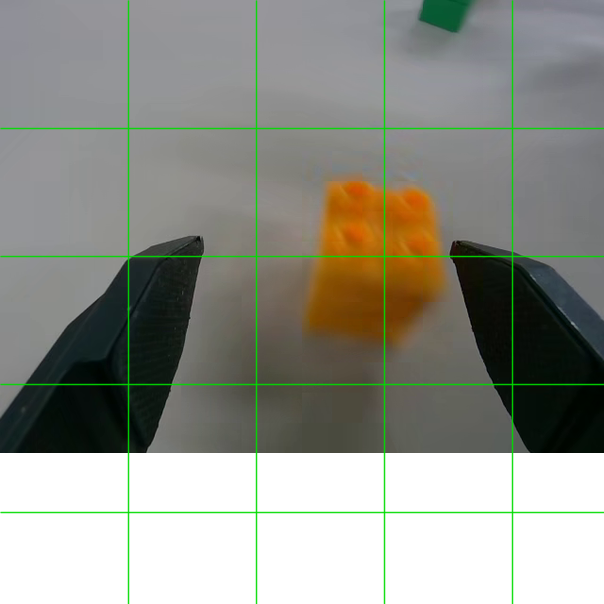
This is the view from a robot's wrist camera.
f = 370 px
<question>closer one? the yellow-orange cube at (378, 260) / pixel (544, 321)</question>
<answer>Pretty sure it's pixel (544, 321).</answer>
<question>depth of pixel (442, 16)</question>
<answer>Roughly 10.1 inches.</answer>
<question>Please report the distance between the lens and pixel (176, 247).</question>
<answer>Approximately 3.3 inches.</answer>
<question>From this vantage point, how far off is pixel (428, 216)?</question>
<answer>I'd say 4.1 inches.</answer>
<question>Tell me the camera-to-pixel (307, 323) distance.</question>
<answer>About 4.5 inches from the camera.</answer>
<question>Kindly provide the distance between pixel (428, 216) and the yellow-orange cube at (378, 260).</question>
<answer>Estimated: 0.9 inches.</answer>
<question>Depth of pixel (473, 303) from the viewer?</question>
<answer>3.5 inches, roughly.</answer>
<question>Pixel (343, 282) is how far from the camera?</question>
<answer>3.8 inches or so.</answer>
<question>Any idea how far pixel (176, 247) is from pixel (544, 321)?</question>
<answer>About 2.9 inches, straight-line.</answer>
